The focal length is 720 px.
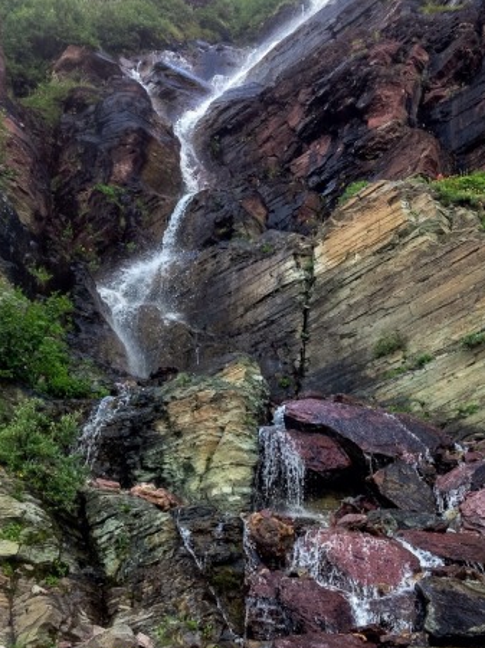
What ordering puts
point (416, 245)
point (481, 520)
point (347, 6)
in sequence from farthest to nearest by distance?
point (347, 6) > point (416, 245) > point (481, 520)

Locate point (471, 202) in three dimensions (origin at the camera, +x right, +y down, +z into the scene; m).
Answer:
(6.75, -3.56, 21.28)

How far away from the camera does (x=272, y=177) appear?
32332mm

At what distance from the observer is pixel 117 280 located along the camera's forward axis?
27.6 m

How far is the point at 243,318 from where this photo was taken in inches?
878

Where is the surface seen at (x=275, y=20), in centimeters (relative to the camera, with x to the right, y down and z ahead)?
(251, -2242, 5541)

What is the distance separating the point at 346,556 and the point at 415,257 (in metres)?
11.1

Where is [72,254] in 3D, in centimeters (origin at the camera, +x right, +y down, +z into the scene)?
(-638, -259, 2751)

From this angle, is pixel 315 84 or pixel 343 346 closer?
pixel 343 346

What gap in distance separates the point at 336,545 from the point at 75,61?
35.0 m

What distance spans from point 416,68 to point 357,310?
17.1m

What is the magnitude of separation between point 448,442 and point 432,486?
5.60 ft

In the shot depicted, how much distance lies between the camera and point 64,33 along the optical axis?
131 feet

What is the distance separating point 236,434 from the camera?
46.1 feet

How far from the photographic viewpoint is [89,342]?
22.4 metres

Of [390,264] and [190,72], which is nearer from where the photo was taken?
[390,264]

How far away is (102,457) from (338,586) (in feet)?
20.7

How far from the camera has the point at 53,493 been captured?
1039 cm

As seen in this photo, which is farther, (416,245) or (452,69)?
(452,69)

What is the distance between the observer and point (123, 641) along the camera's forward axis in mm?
7488

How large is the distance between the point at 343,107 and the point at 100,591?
87.6ft

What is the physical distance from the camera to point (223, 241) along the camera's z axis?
27478mm

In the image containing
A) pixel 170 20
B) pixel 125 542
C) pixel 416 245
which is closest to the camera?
pixel 125 542
